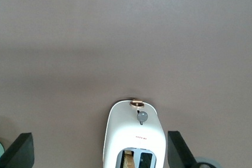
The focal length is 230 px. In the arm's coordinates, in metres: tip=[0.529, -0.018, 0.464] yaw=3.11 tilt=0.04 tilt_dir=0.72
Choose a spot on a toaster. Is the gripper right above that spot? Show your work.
Toaster: pixel (136, 143)
Where the gripper would land: (114, 50)
Gap right in the picture ≈ 0.048 m
Gap up in the picture ≈ -0.186 m
Picture right, in the arm's axes = (cos(yaw), sin(yaw)) = (cos(3.11), sin(3.11)) = (-1.000, 0.032)
Picture up, in the arm's axes = (-sin(yaw), cos(yaw)) = (-0.032, -1.000)
Move = gap right × picture right + gap up × picture up = 0.048 × (-1.000, 0.032) + (-0.186) × (-0.032, -1.000) = (-0.042, 0.188) m
Goal = tip + move = (0.529, -0.018) + (-0.042, 0.188) = (0.487, 0.170) m
Distance to move = √((-0.042)² + 0.188²) = 0.193 m
Lined up (within 0.02 m)? 0.193 ≥ 0.02, so no
